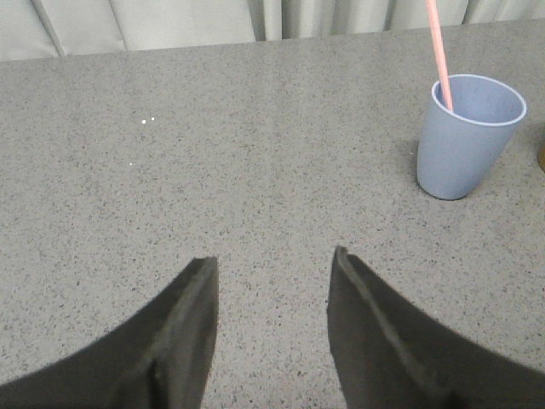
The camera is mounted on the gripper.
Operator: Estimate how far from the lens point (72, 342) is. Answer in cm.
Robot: 32.1 centimetres
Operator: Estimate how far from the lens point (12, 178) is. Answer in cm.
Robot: 44.6 centimetres
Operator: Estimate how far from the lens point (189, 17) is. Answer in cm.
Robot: 61.6 centimetres
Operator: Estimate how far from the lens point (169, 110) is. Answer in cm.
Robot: 53.2 centimetres
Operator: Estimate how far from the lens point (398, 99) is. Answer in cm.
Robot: 55.1 centimetres
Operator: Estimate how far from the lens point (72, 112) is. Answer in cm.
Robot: 52.6 centimetres
